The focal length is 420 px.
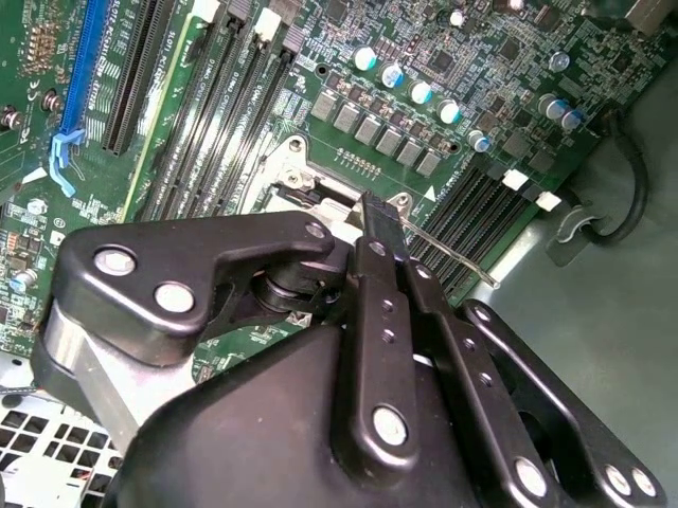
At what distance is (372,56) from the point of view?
155mm

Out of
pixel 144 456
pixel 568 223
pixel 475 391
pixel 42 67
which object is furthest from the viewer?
pixel 568 223

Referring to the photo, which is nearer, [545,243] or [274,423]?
[274,423]

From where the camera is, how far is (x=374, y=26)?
158 mm

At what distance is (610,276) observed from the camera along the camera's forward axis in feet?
0.532

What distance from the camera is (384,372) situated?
0.240ft

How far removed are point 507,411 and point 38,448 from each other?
30.6 centimetres

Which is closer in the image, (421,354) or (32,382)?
(421,354)

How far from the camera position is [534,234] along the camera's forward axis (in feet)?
0.682

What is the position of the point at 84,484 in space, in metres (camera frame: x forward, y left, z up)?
(0.261, 0.160, -0.147)

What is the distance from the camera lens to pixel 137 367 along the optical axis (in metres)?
0.069

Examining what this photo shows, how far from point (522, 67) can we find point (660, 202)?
0.241 ft

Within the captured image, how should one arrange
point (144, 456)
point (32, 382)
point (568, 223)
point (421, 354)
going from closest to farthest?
1. point (144, 456)
2. point (421, 354)
3. point (568, 223)
4. point (32, 382)

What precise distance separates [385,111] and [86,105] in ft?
0.400

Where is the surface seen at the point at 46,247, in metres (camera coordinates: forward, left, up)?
(0.203, 0.143, 0.002)

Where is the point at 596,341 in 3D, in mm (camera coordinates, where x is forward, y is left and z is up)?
(156, -97, -34)

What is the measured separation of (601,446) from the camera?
8.9 centimetres

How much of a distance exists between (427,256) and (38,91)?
6.76 inches

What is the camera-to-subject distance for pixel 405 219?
0.197 metres

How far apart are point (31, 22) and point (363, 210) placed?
0.370 feet

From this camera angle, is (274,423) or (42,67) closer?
(274,423)

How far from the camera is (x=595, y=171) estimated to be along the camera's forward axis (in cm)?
18.5

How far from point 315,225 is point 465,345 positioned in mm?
51
